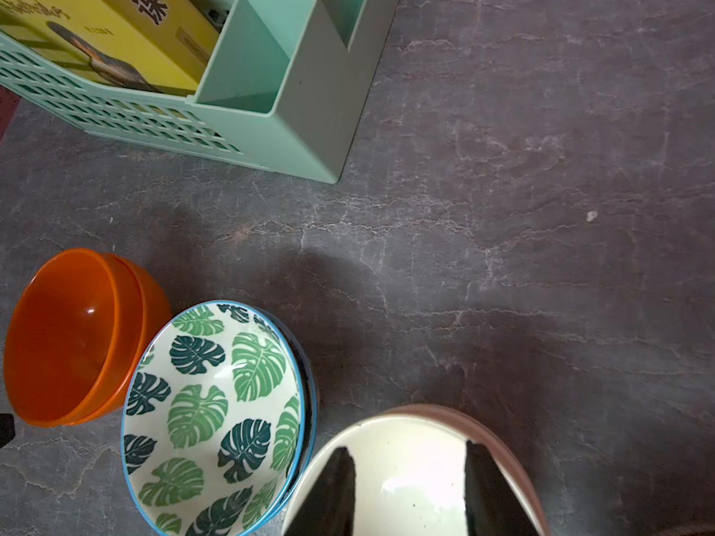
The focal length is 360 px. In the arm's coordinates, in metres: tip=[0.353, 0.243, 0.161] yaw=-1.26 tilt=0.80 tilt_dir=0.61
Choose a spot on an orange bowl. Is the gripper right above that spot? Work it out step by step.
Orange bowl: at (73, 333)
Where the gripper would land: (446, 435)
Offset right in the picture ≈ -0.298 m
Offset up in the picture ≈ 0.050 m
Picture right, in the arm's axes = (cos(yaw), sin(yaw)) = (cos(-1.26), sin(-1.26)) = (0.306, -0.952)
Picture up, in the arm's axes = (-sin(yaw), cos(yaw)) = (0.952, 0.306)
Move = offset right × picture right + offset up × picture up = -0.298 × (0.306, -0.952) + 0.050 × (0.952, 0.306) = (-0.044, 0.299) m
New position = tip + move = (0.353, 0.243) + (-0.044, 0.299) = (0.309, 0.542) m
Length of the move = √((-0.044)² + 0.299²) = 0.302 m
Lined up (within 0.02 m)? 0.302 ≥ 0.02, so no
